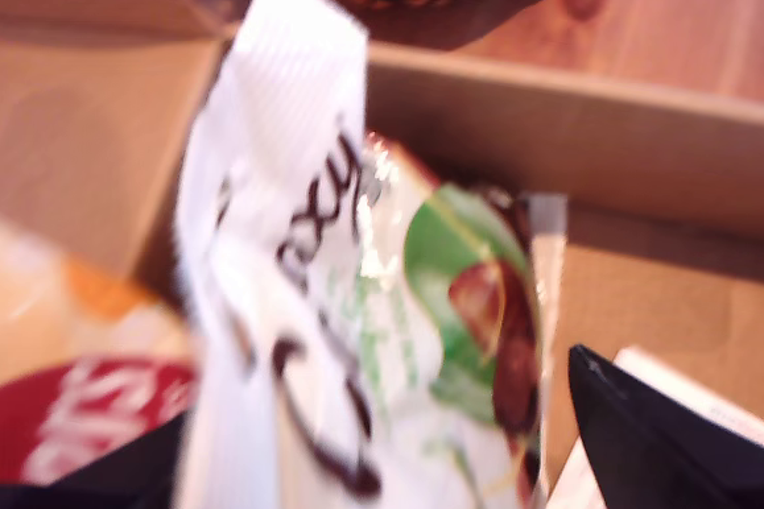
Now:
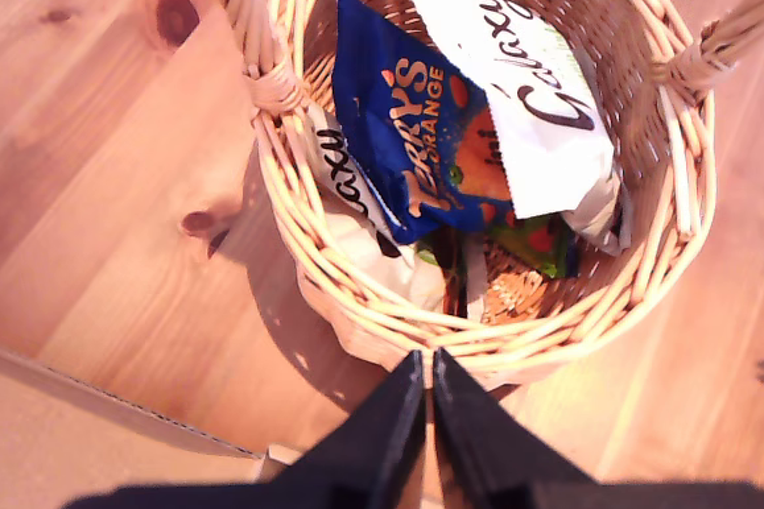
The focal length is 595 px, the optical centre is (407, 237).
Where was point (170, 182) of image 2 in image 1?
out of view
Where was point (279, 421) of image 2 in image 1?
hidden
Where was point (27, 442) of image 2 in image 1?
out of view
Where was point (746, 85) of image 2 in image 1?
out of view
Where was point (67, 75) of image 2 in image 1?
out of view
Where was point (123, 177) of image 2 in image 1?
out of view
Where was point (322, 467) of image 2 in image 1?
on the gripper
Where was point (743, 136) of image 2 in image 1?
out of view
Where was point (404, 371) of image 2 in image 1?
on the gripper
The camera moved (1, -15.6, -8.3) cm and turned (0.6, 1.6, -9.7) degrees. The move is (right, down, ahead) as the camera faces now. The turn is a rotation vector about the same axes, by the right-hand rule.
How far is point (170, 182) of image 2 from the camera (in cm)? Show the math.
In image 1: out of view, so can't triangulate
Depth: about 35.2 cm
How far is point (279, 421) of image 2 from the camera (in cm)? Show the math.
In image 1: hidden, so can't triangulate
Depth: about 31.3 cm
